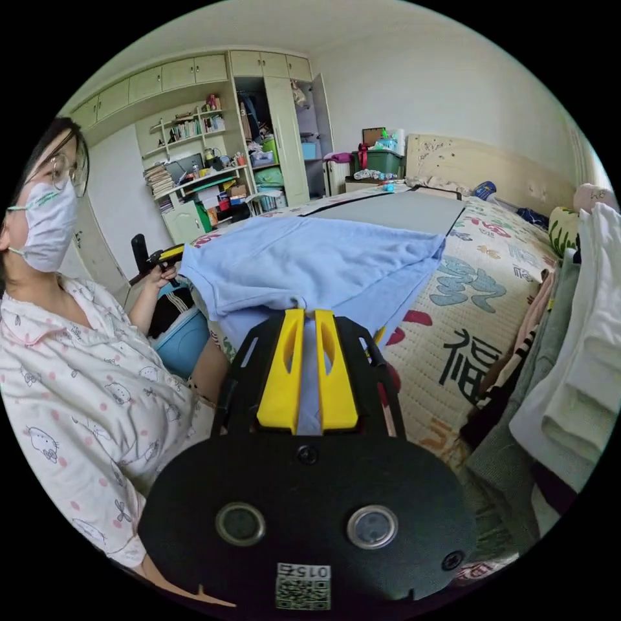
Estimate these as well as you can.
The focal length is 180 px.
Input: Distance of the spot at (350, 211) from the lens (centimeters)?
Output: 55.9
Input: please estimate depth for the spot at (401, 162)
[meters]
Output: 1.792
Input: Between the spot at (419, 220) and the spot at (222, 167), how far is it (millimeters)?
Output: 3033
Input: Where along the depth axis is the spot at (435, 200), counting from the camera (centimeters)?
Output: 80.9
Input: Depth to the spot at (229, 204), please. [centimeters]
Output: 249.8
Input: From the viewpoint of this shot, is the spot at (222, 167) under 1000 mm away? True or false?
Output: False
